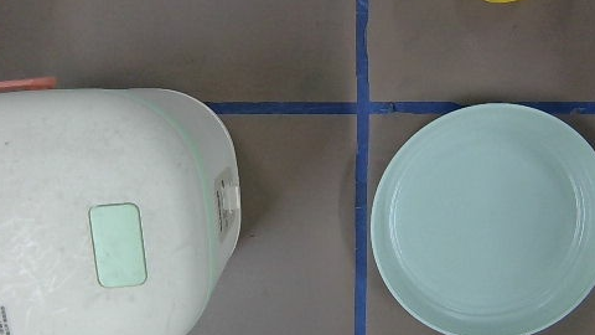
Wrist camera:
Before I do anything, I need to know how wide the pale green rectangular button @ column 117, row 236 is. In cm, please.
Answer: 2.5cm
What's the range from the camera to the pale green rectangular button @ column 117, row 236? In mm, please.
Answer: 304mm
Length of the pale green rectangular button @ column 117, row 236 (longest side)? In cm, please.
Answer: 4.5cm
